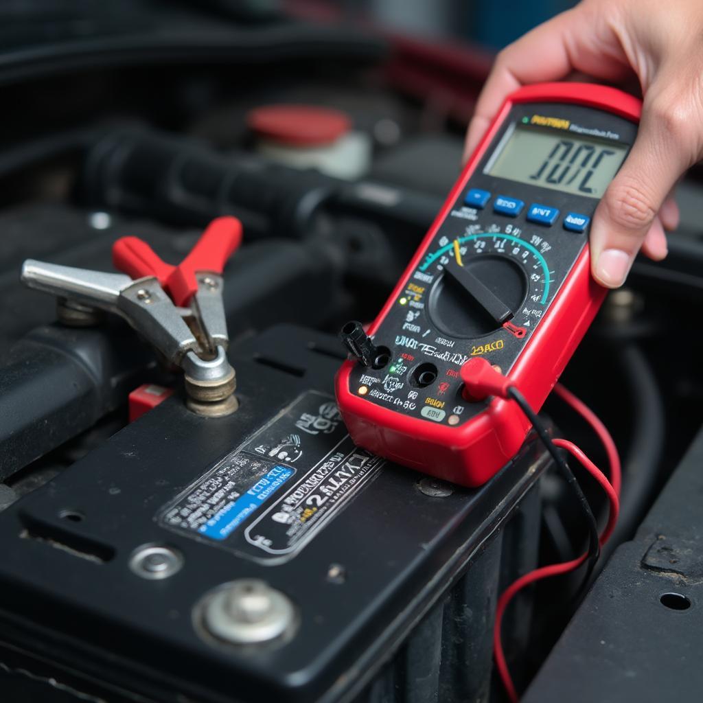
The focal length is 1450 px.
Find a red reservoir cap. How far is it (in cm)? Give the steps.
Pixel: (298, 124)
Edges: (246, 121), (351, 127)
Size in the image = √((351 - 246)² + (127 - 121)²) = 105 px
True size ≈ 6.8 cm
Distance from the camera = focal length · true size / size in the image = 1450 · 6.8 / 105 = 93.9 cm
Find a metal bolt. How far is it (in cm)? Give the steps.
Pixel: (246, 612)
Edges: (196, 612), (294, 614)
Size in the image = √((294 - 196)² + (614 - 612)²) = 98 px
True size ≈ 3.4 cm
Distance from the camera = focal length · true size / size in the image = 1450 · 3.4 / 98 = 50.3 cm
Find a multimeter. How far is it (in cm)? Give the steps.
Pixel: (491, 288)
Edges: (401, 463), (597, 86)
Size in the image = √((597 - 401)² + (463 - 86)²) = 425 px
True size ≈ 17.8 cm
Distance from the camera = focal length · true size / size in the image = 1450 · 17.8 / 425 = 60.7 cm
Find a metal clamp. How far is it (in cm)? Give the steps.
Pixel: (163, 305)
Edges: (27, 259), (228, 344)
Size in the image = √((228 - 27)² + (344 - 259)²) = 218 px
True size ≈ 9.5 cm
Distance from the camera = focal length · true size / size in the image = 1450 · 9.5 / 218 = 63.2 cm
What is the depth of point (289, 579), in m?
0.524
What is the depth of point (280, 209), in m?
0.800
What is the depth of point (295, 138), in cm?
92.8
